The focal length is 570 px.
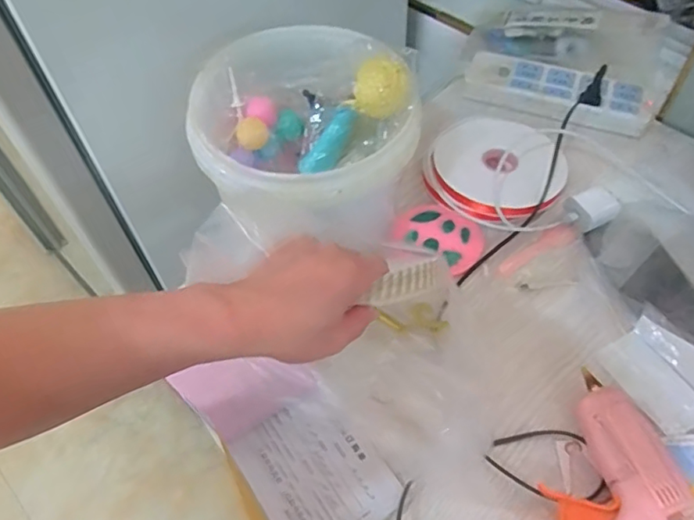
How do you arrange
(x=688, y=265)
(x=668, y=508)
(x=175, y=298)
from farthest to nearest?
(x=688, y=265) > (x=668, y=508) > (x=175, y=298)

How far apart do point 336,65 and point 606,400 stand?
384 mm

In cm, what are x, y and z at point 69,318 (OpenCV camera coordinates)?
(-17.2, 3.6, 35.2)

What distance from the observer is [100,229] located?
1.457m

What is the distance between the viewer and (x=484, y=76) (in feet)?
2.444

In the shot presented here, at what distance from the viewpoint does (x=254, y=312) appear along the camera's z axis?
369mm

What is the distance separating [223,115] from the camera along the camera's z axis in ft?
1.799

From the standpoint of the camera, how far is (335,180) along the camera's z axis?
441mm

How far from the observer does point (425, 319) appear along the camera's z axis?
0.556m

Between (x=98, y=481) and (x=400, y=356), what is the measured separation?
3.925ft

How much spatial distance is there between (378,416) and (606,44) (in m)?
0.589

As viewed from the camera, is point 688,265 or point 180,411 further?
point 180,411

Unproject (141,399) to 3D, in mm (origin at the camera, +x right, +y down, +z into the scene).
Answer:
(-558, 379, 1543)

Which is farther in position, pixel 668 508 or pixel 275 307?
pixel 668 508

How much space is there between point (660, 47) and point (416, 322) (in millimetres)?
548

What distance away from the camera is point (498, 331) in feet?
1.853

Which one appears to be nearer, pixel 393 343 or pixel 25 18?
pixel 393 343

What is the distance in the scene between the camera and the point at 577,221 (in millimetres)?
625

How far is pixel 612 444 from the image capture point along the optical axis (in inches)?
18.18

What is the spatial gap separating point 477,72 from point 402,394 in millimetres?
452

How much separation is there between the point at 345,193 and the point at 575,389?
290 millimetres

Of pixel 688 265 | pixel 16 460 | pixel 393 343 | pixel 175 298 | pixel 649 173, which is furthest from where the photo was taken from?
pixel 16 460

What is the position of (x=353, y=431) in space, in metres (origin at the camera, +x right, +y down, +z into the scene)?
(0.006, 0.152, 0.504)
